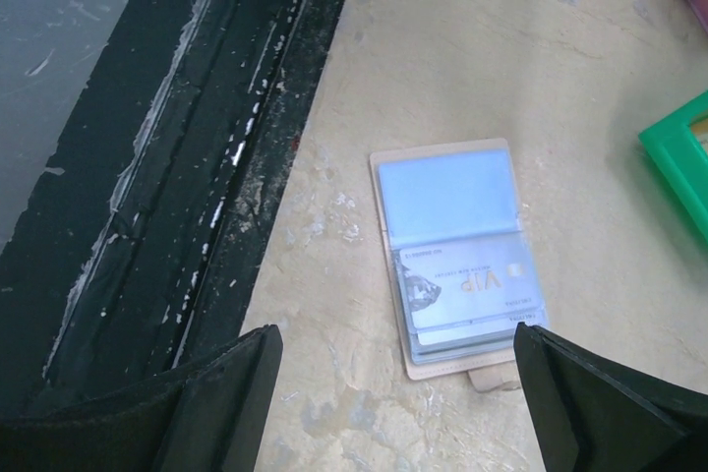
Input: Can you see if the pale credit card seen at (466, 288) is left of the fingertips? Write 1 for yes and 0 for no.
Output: 0
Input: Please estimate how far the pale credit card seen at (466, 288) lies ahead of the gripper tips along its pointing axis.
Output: 10.3 cm
